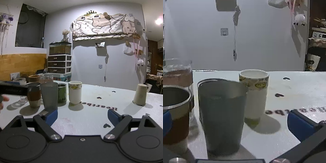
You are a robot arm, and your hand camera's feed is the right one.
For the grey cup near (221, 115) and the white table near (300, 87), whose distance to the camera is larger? The white table is the more distant one.
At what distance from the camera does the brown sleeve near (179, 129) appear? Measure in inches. Its depth is about 9.2in.
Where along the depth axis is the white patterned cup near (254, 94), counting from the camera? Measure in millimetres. It's 351mm away.
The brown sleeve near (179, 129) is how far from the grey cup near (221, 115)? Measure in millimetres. Looks like 65mm.
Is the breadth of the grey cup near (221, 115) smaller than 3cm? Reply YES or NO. NO.
